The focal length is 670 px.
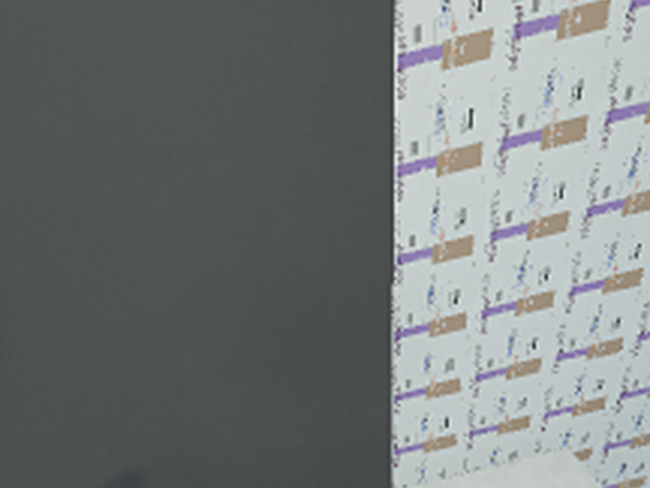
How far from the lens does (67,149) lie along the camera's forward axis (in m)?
0.211

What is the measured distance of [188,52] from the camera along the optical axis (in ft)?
0.692

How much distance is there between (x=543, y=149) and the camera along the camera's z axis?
1.442 metres

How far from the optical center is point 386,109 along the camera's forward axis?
24.4 cm

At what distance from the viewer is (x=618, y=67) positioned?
1405mm

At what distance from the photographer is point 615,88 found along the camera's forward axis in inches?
56.16

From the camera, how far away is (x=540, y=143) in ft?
4.699
